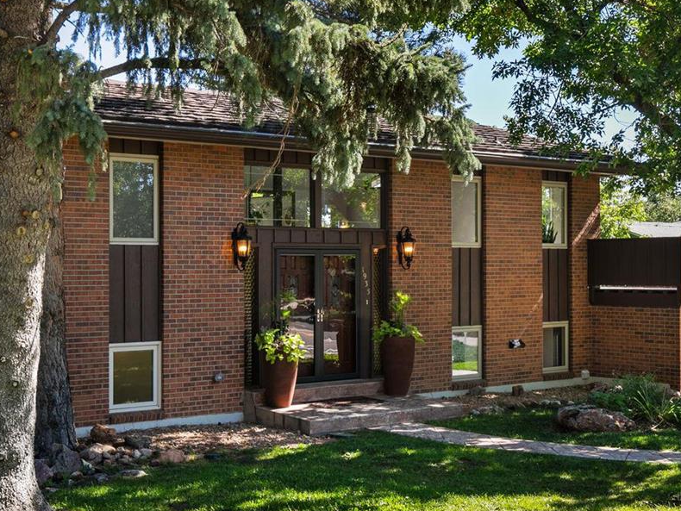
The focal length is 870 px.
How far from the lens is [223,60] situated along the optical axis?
6.69 meters

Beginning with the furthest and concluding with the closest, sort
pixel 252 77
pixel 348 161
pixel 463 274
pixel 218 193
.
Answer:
pixel 463 274 → pixel 218 193 → pixel 348 161 → pixel 252 77

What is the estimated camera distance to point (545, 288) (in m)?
15.4

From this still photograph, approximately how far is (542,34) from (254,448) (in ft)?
23.6

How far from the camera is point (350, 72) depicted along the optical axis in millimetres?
7739

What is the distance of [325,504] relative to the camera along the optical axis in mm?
7481

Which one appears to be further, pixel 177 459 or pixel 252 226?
pixel 252 226

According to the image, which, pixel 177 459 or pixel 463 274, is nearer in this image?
pixel 177 459

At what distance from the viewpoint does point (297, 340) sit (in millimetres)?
11580

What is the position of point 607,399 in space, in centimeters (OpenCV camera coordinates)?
(368, 201, 1247)

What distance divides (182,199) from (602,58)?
5.72 meters

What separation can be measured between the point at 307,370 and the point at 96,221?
12.6ft

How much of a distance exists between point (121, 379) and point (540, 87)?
7028 mm

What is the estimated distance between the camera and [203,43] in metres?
6.86

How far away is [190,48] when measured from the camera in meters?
8.41

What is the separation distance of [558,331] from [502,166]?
3197 millimetres

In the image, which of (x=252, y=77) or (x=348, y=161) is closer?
(x=252, y=77)

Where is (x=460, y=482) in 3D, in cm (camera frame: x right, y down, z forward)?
(114, 218, 841)

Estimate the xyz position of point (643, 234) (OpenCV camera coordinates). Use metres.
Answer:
(7.37, -0.48, 22.27)

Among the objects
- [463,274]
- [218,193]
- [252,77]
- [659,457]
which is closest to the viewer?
[252,77]

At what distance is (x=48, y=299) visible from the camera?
8995mm

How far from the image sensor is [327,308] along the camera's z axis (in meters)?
12.7

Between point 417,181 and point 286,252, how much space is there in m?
2.59
